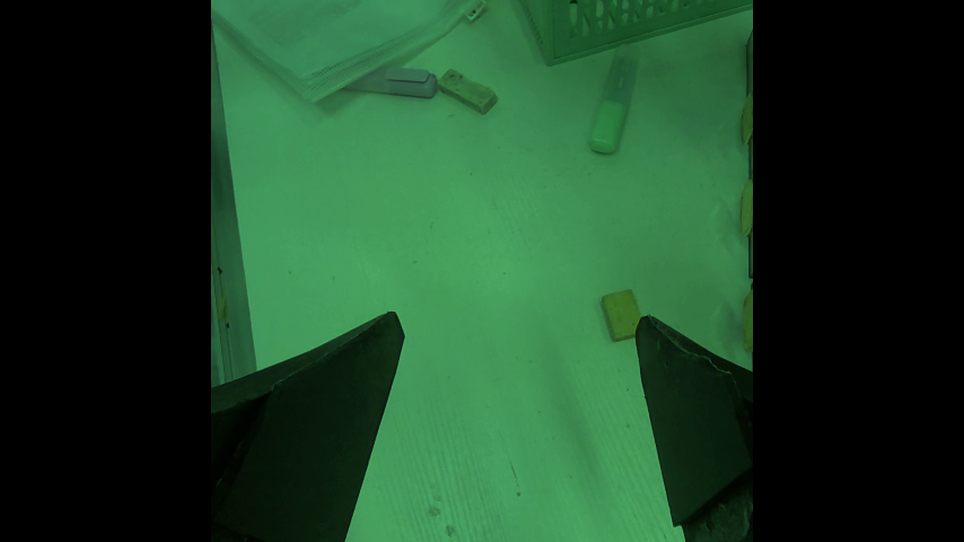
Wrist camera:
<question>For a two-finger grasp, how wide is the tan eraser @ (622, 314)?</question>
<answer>approximately 25 mm</answer>
